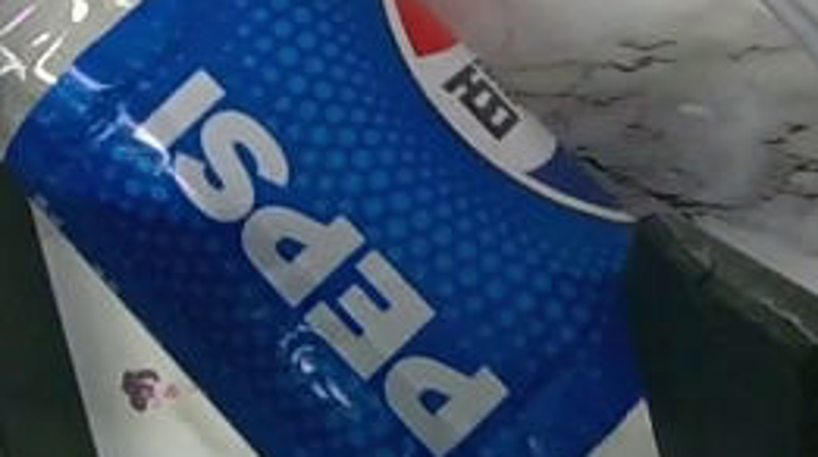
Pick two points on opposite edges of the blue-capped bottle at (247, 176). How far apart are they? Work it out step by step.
Real size: about 5.1 cm
Edge pixels: (119, 293), (427, 12)
Size in the image = sqrt((427 - 119)^2 + (293 - 12)^2) = 417 px
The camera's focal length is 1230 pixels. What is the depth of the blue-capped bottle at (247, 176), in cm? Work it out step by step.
Distance from the camera = focal length * real size / size in the image = 1230 * 5.1 / 417 = 15.0 cm
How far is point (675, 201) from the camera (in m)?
0.184
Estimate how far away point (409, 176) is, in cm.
14.1
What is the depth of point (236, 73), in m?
0.142
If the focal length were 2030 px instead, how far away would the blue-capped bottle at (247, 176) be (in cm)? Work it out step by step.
Distance from the camera = focal length * real size / size in the image = 2030 * 5.1 / 417 = 24.8 cm
